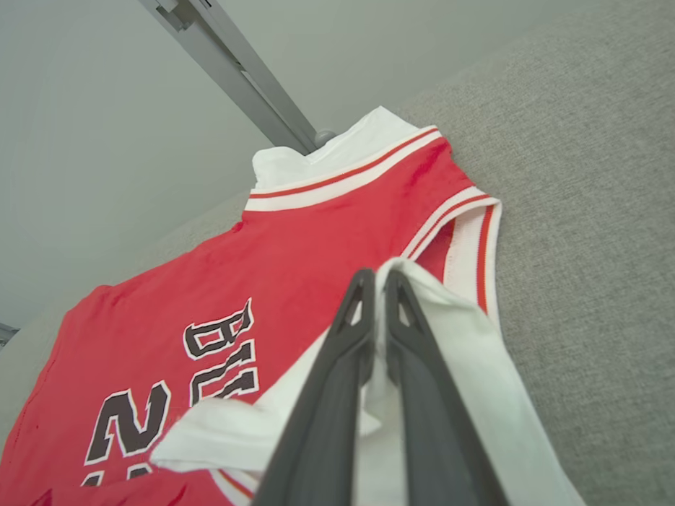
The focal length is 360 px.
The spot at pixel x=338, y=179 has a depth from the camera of 240 millimetres.
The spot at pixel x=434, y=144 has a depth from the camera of 204 millimetres.
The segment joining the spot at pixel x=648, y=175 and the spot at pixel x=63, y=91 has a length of 702 millimetres.
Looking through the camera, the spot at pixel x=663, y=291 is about 114 millimetres away.
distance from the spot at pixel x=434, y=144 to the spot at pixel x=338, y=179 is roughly 68 millimetres
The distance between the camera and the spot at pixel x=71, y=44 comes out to 496 millimetres.
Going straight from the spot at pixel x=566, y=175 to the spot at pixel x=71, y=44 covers 632 millimetres.
